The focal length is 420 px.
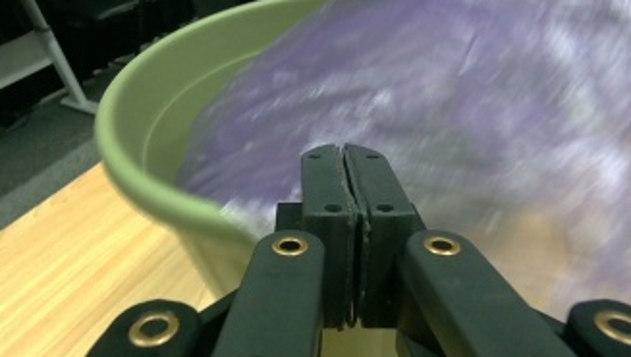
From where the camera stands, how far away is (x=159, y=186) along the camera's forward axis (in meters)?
0.139

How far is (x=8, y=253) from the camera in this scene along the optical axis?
39.9cm

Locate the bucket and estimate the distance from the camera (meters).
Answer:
(149, 109), 0.222 meters

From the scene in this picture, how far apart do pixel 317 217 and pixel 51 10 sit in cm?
226.4

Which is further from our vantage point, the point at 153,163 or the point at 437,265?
the point at 153,163

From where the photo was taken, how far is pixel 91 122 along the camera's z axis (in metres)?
1.883

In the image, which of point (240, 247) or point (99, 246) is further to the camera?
point (99, 246)

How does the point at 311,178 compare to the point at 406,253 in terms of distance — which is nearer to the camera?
the point at 406,253

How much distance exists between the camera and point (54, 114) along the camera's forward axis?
1963mm

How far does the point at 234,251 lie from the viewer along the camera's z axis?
12.7 centimetres

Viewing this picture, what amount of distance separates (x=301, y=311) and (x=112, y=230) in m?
0.404

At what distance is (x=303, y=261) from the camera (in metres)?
0.069

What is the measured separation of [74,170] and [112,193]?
4.496ft

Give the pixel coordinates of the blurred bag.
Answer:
[475, 89]

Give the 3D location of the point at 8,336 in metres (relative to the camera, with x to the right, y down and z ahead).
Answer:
(-0.246, 0.127, 0.328)

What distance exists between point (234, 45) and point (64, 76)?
1.964 m

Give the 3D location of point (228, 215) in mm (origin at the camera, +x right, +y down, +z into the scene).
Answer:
(-25, 10, 118)

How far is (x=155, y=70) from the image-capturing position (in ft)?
0.751

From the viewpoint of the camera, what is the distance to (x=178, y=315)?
6.0 centimetres
